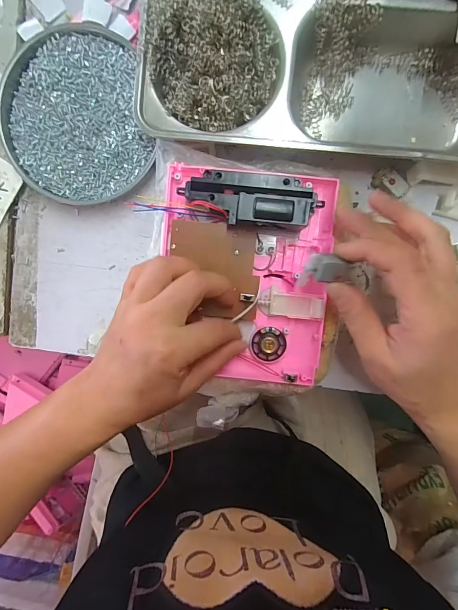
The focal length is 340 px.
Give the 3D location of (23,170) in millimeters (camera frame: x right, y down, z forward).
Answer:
(-173, -113, 286)

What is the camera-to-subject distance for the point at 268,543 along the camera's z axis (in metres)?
0.21

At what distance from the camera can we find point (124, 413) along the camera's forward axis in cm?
23.5

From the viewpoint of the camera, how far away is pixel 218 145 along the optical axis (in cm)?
30.0

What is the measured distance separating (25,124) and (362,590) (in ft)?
1.35

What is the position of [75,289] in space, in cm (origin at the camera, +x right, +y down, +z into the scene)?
(-14.3, -1.5, 31.6)

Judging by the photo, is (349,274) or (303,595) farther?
(349,274)

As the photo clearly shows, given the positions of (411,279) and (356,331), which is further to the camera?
(356,331)

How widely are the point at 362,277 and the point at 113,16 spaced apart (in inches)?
11.66

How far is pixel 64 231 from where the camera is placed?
31.2cm

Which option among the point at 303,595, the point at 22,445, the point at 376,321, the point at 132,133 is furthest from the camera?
the point at 132,133

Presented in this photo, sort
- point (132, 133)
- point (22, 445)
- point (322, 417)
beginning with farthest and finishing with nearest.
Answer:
1. point (322, 417)
2. point (132, 133)
3. point (22, 445)

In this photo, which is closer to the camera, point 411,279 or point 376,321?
point 411,279

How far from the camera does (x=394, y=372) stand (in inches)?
8.64

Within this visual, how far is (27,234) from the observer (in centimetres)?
31.4

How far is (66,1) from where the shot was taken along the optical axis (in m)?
0.29

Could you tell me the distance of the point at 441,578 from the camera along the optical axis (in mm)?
509

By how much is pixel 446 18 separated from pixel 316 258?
0.734 feet

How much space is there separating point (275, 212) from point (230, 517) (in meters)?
0.22

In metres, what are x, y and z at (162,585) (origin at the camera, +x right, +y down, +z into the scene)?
(-0.037, 0.155, 0.183)

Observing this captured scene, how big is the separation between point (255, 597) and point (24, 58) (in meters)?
0.41

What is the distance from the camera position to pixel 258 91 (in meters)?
0.26

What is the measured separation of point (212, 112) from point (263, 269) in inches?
4.92
